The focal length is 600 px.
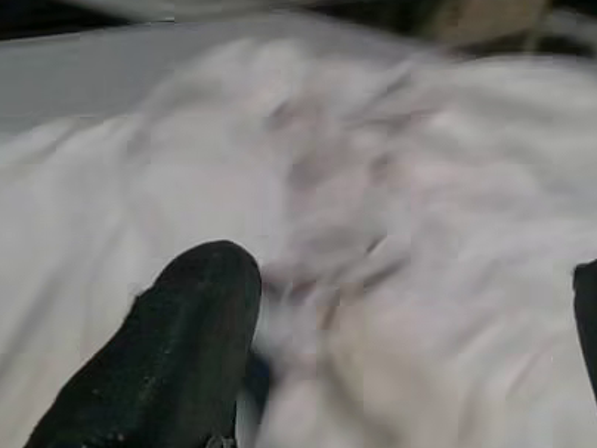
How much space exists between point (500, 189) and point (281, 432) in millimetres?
243

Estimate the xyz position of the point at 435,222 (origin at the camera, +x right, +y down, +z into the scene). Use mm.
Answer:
(79, 0, 340)

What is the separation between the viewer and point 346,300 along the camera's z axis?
0.830 ft

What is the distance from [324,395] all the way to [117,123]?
0.629 feet

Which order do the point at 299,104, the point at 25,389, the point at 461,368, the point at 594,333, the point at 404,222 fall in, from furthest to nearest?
the point at 299,104
the point at 404,222
the point at 461,368
the point at 25,389
the point at 594,333

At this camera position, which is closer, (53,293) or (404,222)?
(53,293)

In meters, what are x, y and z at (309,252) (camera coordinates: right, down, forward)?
(0.005, 0.013, 0.264)

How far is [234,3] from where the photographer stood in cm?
84.1

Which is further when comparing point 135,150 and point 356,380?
point 135,150

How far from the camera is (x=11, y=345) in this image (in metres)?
0.189

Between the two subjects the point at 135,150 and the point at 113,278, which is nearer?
the point at 113,278

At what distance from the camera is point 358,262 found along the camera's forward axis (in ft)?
0.864

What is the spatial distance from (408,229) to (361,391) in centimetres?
10.9

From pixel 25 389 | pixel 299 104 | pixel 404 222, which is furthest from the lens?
pixel 299 104

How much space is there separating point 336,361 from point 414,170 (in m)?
0.206

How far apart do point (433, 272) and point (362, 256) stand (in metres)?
0.043

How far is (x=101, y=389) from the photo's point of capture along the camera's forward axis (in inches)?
2.55

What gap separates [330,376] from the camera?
8.64 inches

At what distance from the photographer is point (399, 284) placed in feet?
0.874

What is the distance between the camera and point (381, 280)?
0.266 metres

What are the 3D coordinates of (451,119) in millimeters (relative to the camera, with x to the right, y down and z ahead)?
(113, -77, 434)

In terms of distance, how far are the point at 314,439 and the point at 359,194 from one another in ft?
0.500

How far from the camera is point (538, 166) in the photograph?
15.11 inches
